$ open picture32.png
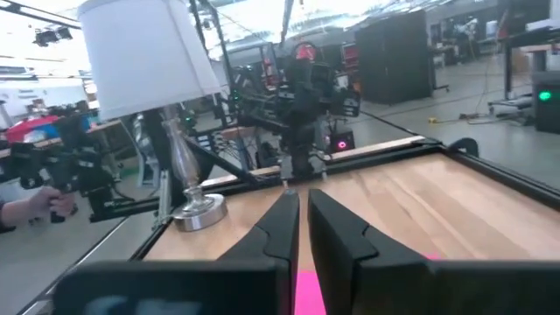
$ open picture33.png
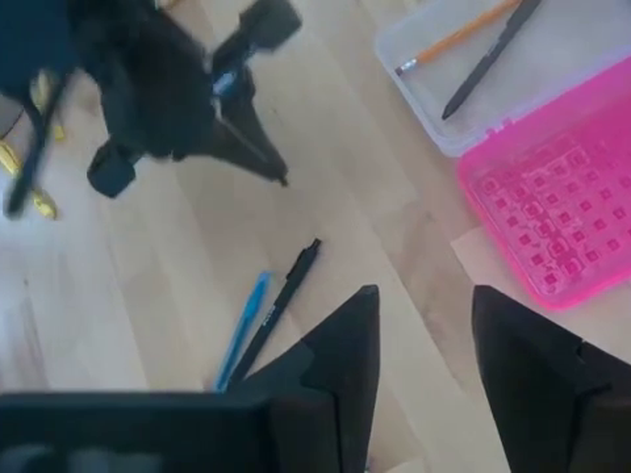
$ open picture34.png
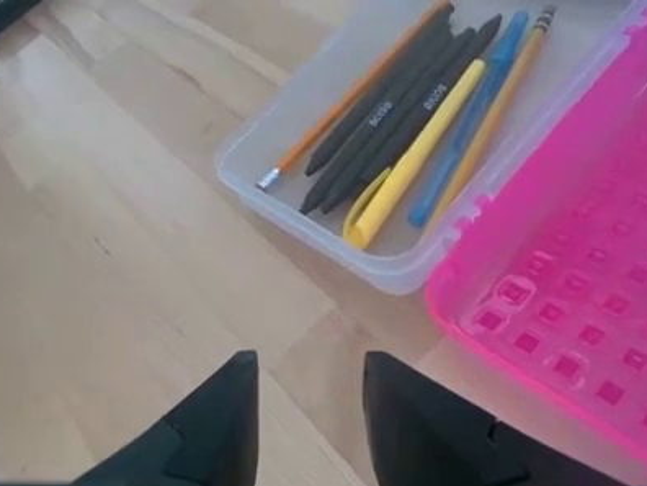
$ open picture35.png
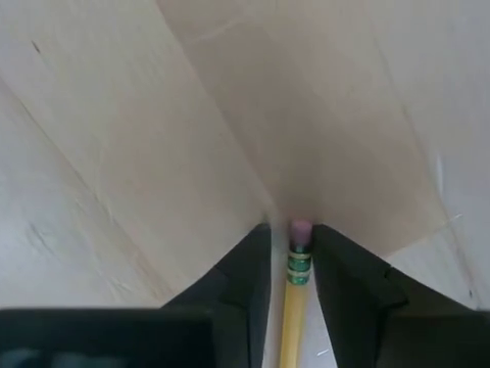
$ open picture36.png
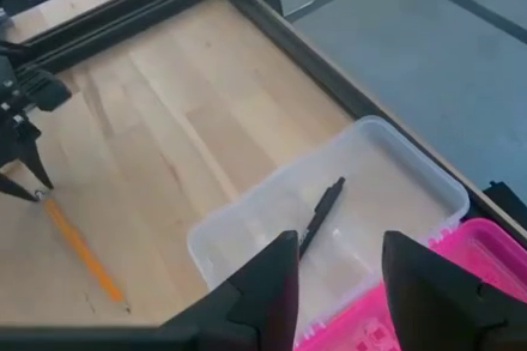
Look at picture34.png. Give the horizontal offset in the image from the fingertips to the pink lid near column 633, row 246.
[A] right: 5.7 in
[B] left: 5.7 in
A
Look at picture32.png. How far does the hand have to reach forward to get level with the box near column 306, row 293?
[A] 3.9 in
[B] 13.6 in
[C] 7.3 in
C
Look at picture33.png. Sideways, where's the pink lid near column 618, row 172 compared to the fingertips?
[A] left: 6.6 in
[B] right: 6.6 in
B
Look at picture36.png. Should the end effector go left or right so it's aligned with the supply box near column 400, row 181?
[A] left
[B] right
B
